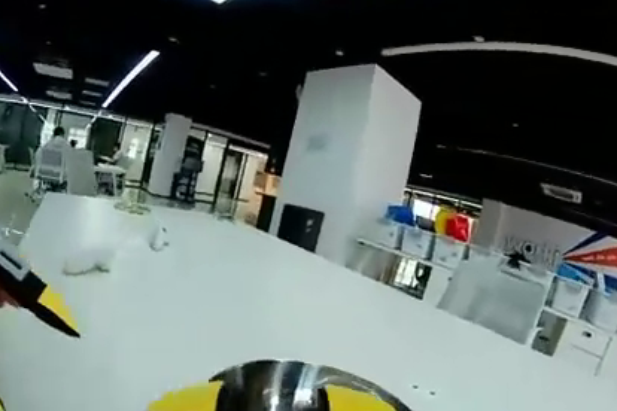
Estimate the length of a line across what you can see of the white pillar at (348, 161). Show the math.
Real size ~ 140.2 cm
Edges: (288, 148), (408, 175)
Size in the image = sqrt((408 - 288)**2 + (175 - 148)**2) = 123 px
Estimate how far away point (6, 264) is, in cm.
19.2
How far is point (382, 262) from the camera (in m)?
3.110
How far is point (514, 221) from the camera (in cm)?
605.4
